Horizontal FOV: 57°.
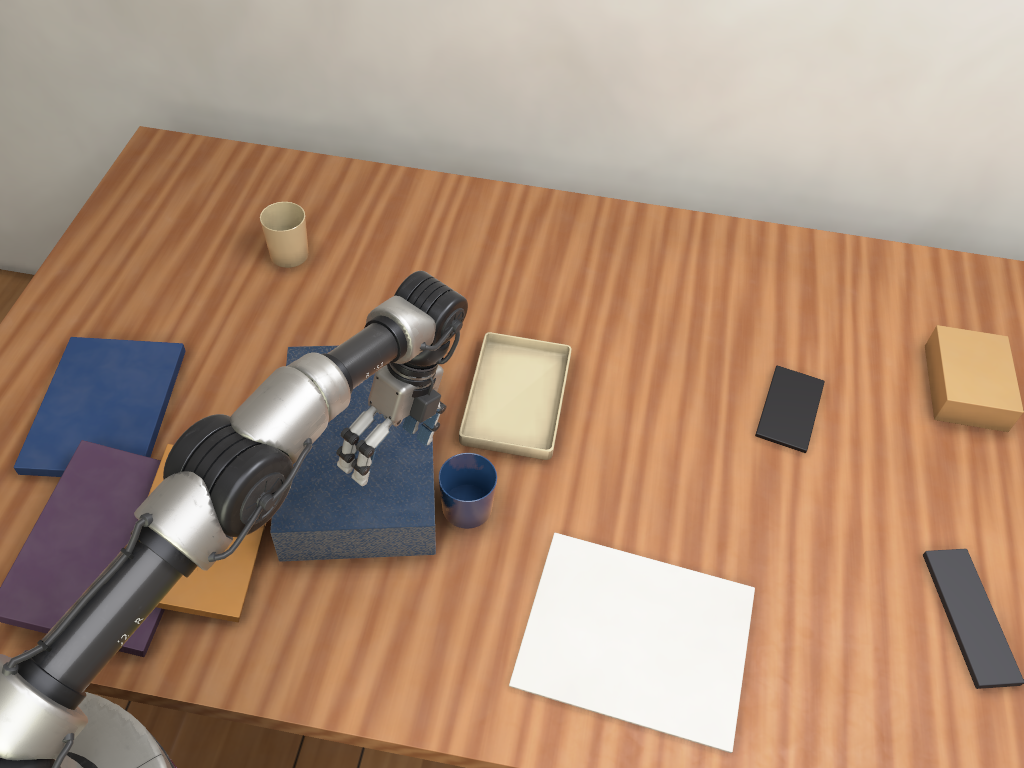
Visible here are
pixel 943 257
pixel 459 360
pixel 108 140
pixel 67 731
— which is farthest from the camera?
pixel 108 140

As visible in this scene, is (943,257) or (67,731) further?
(943,257)

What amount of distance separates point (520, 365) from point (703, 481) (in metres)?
0.39

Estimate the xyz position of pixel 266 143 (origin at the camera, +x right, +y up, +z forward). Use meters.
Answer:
(-0.591, 0.579, 2.291)

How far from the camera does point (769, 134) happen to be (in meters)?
2.03

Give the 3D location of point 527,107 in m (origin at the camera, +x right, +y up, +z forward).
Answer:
(0.034, 0.605, 2.084)

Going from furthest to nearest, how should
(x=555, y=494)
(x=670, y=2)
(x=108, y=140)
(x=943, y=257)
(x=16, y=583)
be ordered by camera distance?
(x=108, y=140), (x=943, y=257), (x=670, y=2), (x=555, y=494), (x=16, y=583)

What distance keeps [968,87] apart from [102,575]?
5.841 feet

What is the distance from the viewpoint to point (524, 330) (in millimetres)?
1780

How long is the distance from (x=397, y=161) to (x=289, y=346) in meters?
0.72

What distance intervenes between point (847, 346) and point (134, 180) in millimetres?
1480

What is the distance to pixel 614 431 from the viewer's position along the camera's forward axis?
1.64 metres

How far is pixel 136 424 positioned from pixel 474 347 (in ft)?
1.95

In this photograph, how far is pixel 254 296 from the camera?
1.80 meters

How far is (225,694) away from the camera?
52.19 inches

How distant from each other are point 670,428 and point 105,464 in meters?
0.93

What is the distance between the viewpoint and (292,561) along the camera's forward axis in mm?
1459

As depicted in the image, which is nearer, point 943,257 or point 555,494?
point 555,494

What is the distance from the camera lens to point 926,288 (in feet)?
6.24

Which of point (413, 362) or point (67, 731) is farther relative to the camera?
point (413, 362)

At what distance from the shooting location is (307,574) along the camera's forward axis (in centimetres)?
144.6

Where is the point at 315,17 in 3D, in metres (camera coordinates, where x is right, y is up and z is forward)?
(-0.414, 0.772, 2.005)

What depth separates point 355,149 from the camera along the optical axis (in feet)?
7.41
